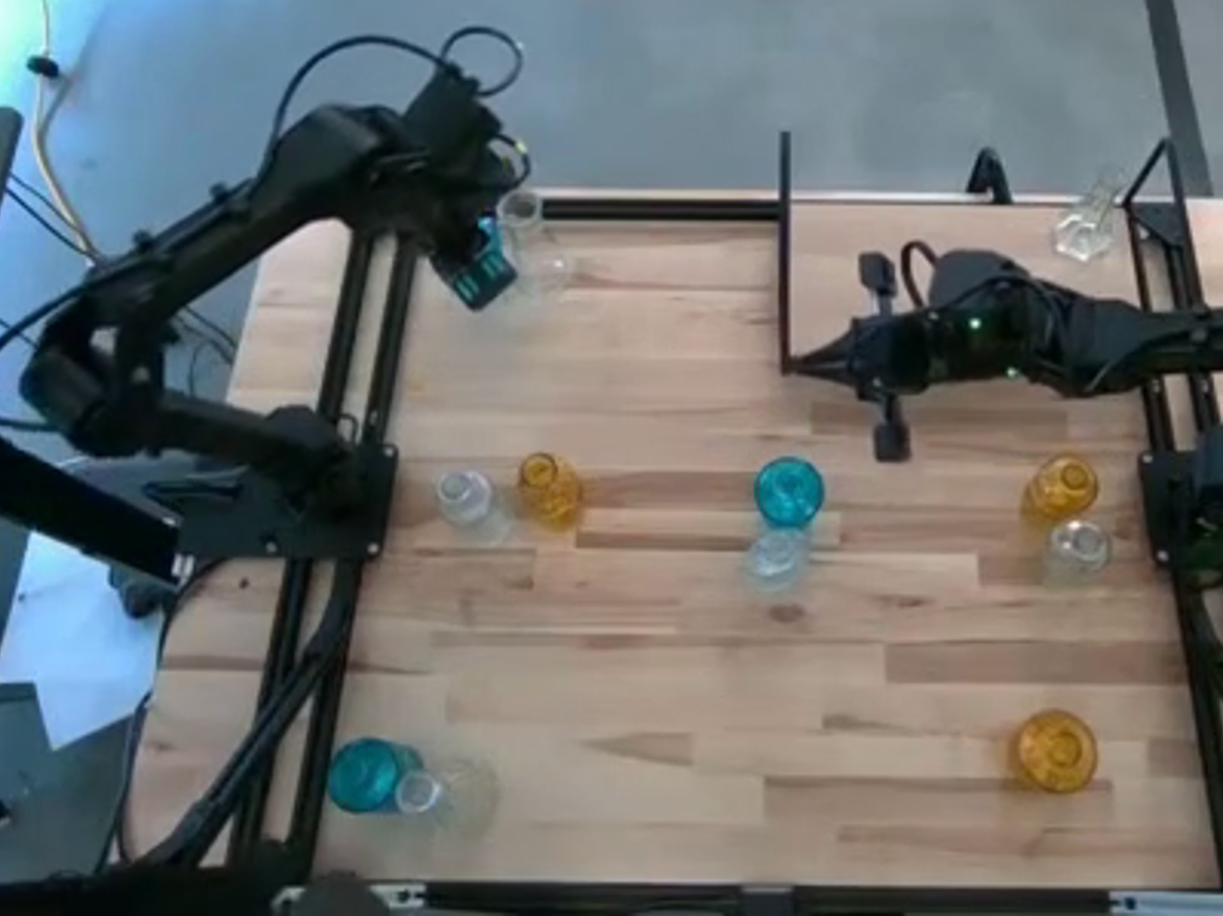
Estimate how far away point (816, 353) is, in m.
0.87
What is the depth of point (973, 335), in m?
0.77
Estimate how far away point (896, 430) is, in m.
0.83
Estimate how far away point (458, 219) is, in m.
0.90
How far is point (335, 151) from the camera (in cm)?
72.8
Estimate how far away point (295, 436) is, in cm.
88.9
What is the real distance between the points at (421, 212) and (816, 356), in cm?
36.3
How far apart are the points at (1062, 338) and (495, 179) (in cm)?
51.6
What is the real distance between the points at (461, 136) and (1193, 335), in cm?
60.2
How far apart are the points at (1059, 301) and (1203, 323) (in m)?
0.12
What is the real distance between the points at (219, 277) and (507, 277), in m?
0.26
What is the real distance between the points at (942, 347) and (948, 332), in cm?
1.4
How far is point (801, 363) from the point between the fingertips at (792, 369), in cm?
1.5
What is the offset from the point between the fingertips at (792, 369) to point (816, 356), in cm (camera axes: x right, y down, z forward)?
2.1, -1.1, -1.9
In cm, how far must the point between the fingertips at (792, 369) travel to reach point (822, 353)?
3.7
